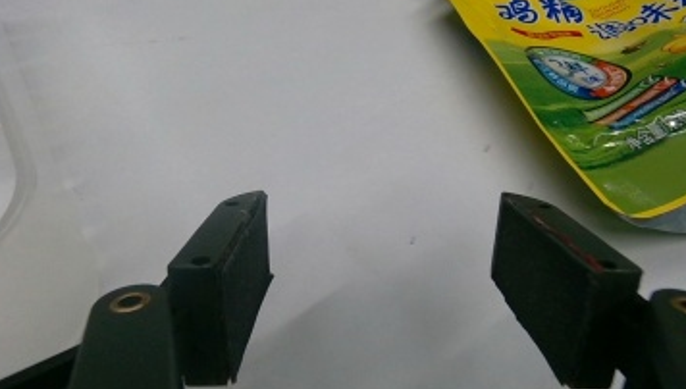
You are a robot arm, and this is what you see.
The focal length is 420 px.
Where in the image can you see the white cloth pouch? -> No white cloth pouch in this image
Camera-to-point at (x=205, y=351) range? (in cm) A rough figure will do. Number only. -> 7
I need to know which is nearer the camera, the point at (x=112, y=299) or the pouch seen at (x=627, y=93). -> point at (x=112, y=299)
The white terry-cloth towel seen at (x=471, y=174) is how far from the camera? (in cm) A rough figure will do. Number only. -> No white terry-cloth towel in view
